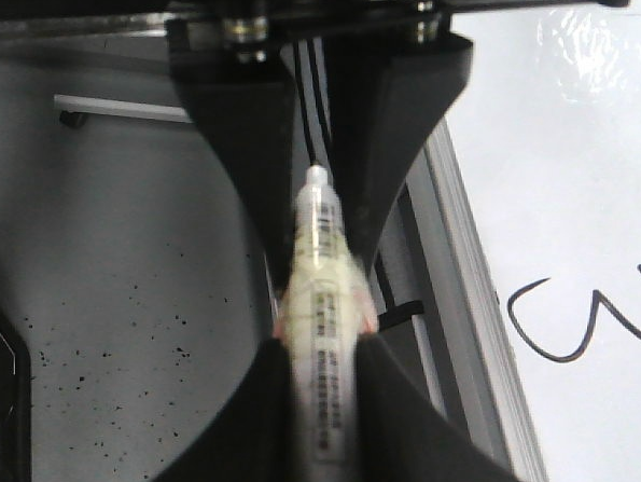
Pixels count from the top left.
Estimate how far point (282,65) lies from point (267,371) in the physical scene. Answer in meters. 0.057 m
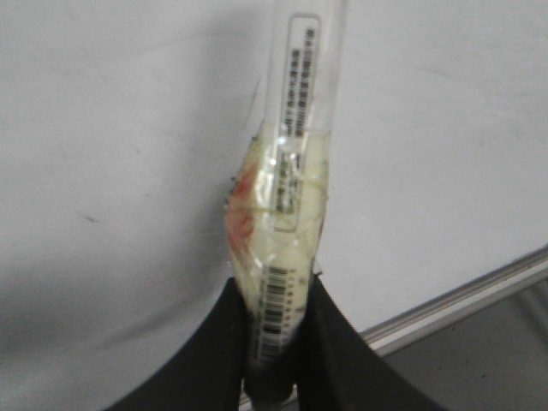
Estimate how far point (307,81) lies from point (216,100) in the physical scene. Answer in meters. 0.053 m
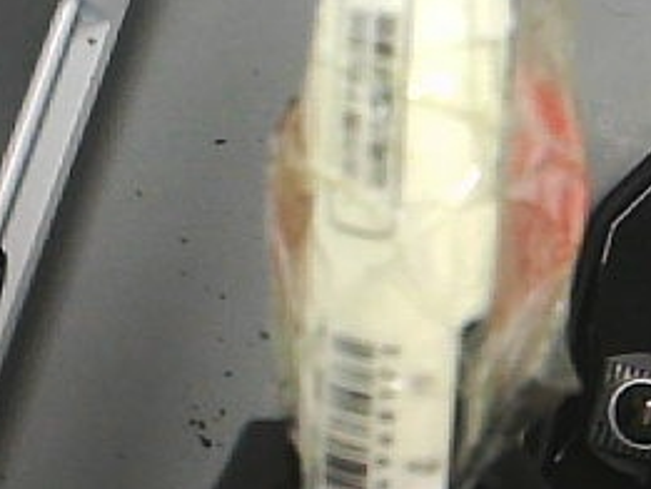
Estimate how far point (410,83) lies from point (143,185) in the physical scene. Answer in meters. 1.004 m
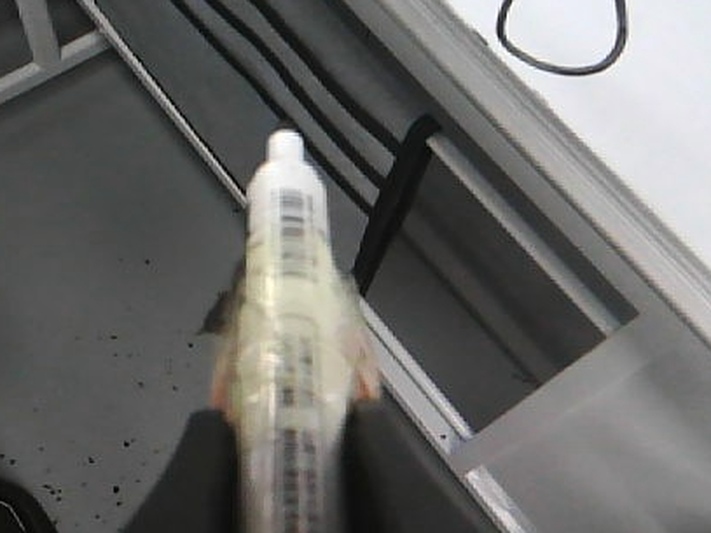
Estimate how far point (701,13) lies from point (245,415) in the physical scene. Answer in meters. 0.246 m
